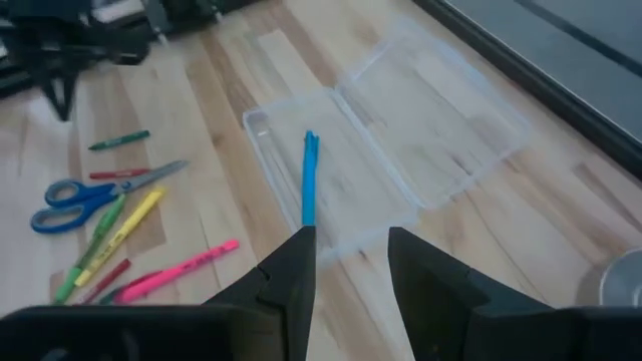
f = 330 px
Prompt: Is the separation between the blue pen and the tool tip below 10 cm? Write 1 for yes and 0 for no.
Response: 0

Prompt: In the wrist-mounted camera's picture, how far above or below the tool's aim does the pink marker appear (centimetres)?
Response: Down by 15.9 cm.

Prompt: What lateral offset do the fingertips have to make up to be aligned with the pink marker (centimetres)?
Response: Left by 18.5 cm.

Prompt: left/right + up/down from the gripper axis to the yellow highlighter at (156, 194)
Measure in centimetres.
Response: Left by 21.4 cm, then down by 9.6 cm.

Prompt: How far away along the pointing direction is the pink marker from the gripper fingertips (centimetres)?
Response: Approx. 18.7 cm.

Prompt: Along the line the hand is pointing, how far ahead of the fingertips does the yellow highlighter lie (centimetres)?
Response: Approx. 27.3 cm.

